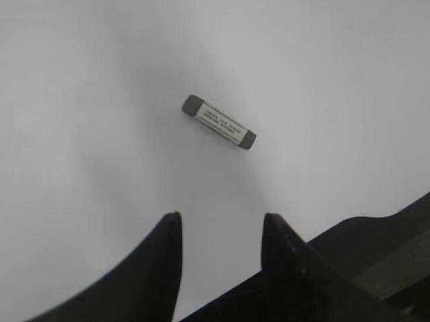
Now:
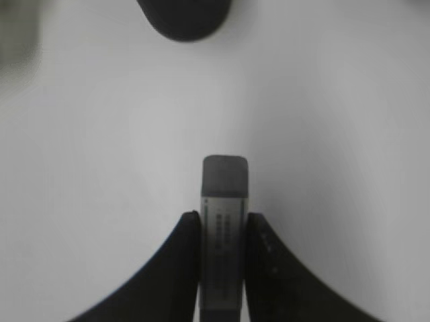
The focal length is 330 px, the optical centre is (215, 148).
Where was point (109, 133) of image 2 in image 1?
out of view
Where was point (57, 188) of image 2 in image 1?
out of view
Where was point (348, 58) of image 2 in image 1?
out of view
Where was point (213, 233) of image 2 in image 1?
moved
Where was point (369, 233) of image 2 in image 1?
[233, 54]
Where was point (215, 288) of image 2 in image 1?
moved
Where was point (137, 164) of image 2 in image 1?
out of view
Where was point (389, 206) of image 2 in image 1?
[246, 24]
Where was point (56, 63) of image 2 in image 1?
out of view
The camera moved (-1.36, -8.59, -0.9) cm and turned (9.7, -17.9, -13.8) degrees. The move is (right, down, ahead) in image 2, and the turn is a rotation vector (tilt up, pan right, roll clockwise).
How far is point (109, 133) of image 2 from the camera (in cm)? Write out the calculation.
In image 1: out of view, so can't triangulate
Estimated depth ≈ 28.3 cm
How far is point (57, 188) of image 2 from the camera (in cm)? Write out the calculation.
In image 1: out of view, so can't triangulate
Estimated depth ≈ 28.3 cm
